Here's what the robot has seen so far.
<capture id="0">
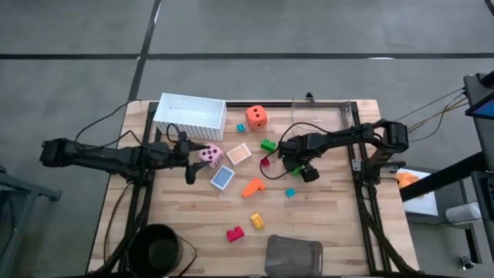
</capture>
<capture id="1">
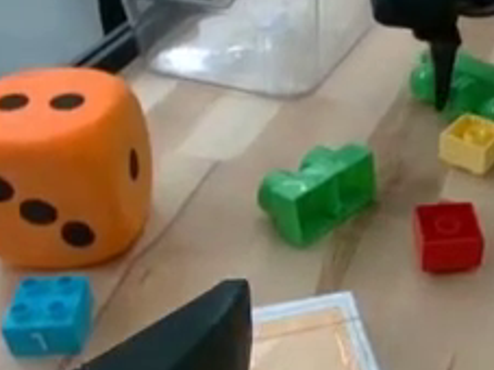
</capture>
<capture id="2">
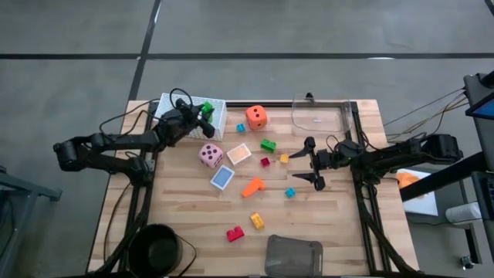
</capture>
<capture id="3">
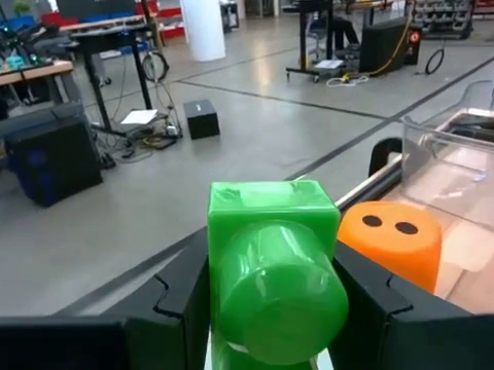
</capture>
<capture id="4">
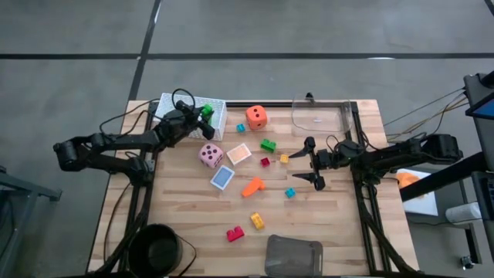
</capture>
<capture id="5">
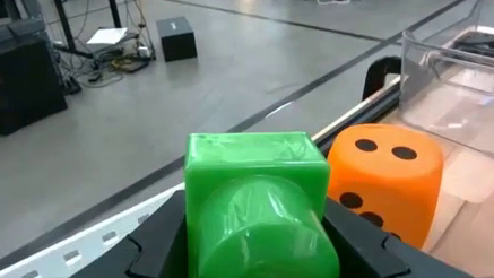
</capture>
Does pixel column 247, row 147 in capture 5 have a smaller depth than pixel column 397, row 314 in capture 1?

yes

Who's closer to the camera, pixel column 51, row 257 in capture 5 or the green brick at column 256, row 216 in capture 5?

the green brick at column 256, row 216 in capture 5

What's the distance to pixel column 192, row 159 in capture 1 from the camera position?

approx. 46.6cm

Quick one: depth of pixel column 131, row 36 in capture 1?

approx. 57.8cm

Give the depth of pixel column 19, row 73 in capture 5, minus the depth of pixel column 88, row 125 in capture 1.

172.1cm

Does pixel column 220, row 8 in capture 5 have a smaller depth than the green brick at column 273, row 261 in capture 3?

no

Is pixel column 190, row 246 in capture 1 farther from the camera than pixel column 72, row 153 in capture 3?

no

